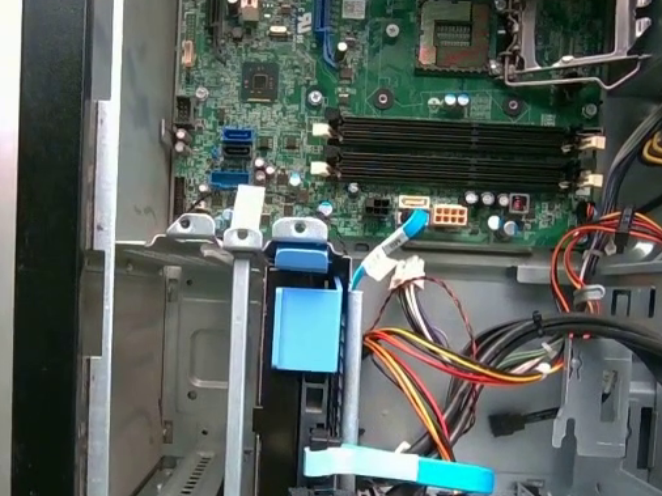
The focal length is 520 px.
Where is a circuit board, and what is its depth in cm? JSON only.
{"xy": [262, 75], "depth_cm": 30.1}
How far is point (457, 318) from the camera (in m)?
0.32
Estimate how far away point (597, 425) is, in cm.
26.3
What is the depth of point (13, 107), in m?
0.32
